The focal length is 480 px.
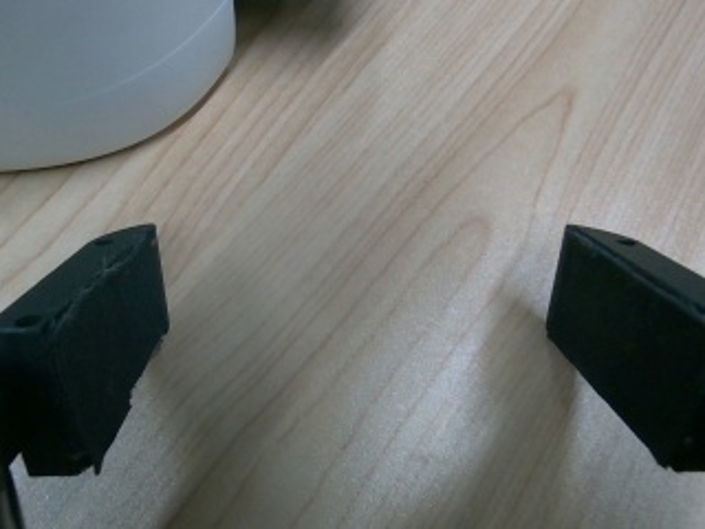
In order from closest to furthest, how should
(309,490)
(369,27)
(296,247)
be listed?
1. (309,490)
2. (296,247)
3. (369,27)

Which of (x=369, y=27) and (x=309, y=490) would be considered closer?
(x=309, y=490)

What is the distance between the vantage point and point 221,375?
0.10 meters

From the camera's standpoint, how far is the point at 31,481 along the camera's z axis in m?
0.08

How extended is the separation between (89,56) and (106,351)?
0.190 feet

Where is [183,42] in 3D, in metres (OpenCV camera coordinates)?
(-0.036, -0.048, 0.101)

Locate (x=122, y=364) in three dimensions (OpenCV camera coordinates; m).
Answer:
(-0.037, 0.016, 0.075)

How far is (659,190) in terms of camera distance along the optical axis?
0.400 ft

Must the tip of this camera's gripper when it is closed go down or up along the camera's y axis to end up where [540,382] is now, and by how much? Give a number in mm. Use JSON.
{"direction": "down", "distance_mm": 22}

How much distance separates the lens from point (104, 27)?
0.09 metres

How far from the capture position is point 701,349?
6.5 centimetres

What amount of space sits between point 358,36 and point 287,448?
0.11 meters

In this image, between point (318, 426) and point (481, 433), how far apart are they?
0.105 feet

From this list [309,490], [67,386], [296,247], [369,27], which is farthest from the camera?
[369,27]

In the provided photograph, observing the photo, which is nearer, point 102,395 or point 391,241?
point 102,395

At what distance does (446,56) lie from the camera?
13.6 centimetres

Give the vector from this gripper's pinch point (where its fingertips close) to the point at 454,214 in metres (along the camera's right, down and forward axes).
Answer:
(0.021, -0.014, 0.003)

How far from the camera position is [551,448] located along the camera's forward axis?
0.311 ft

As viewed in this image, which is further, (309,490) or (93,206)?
(93,206)

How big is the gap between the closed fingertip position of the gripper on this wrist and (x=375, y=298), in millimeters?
9

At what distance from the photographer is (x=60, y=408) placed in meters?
0.06

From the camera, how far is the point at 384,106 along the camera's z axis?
12.7 cm

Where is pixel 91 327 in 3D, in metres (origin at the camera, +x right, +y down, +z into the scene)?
(-0.038, 0.009, 0.067)

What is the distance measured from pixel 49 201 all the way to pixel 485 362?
10.6 cm

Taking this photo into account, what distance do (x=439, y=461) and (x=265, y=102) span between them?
96 mm

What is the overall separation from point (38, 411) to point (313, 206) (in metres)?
0.07

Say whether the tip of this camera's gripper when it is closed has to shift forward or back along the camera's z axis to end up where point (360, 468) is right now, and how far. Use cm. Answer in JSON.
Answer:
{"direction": "back", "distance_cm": 2.1}
